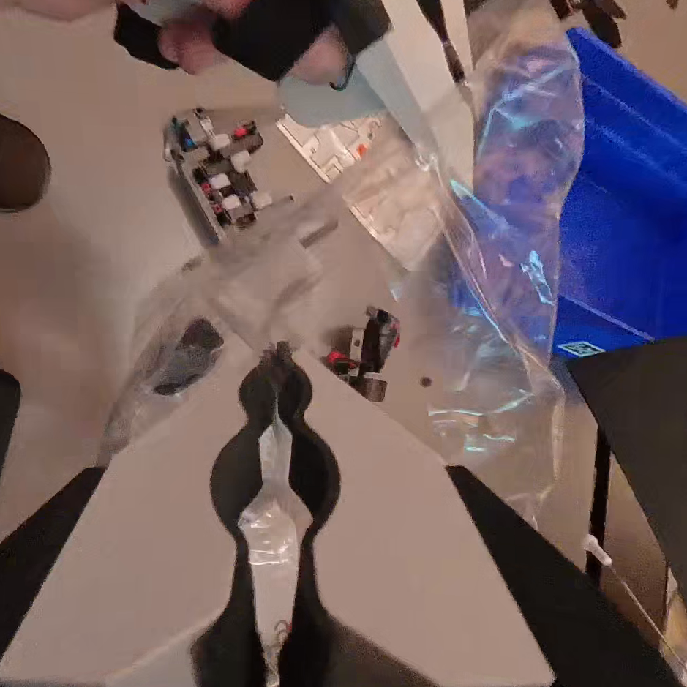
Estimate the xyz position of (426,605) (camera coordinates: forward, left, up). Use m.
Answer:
(0.071, -0.010, -0.032)

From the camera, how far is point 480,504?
8.8 centimetres

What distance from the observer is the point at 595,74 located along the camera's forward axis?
0.536 metres

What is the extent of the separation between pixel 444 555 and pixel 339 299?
14.0 cm

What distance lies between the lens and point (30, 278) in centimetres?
35.0

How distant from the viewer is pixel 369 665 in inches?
2.54

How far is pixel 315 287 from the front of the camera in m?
0.195

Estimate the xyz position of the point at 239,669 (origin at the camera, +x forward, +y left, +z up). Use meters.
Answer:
(0.352, 0.068, -0.210)

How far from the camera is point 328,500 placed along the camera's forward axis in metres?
0.094

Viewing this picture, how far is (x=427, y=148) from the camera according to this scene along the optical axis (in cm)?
20.7

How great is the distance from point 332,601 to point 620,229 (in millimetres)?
647

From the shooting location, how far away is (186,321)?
217 mm

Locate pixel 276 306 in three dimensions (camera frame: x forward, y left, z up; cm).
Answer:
(18.5, 2.2, 1.1)

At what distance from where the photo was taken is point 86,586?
0.068 m
